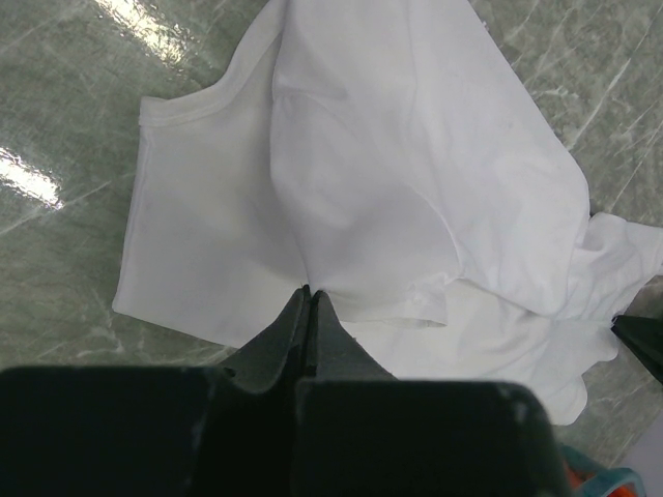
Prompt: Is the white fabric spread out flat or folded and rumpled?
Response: It is loosely folded over itself and rumpled.

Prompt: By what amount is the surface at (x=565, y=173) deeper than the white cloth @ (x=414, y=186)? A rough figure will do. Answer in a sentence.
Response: The camera's distance to the surface at (x=565, y=173) is greater than its distance to the white cloth @ (x=414, y=186) by 7 cm.

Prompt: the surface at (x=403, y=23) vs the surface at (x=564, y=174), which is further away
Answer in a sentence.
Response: When the surface at (x=403, y=23) and the surface at (x=564, y=174) are compared by camera distance, the farther is the surface at (x=564, y=174).

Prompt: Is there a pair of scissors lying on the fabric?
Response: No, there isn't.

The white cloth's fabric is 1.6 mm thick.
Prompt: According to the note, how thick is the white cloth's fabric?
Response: 1.6 mm

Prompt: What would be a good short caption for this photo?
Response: Robot gripper pinching a white cloth

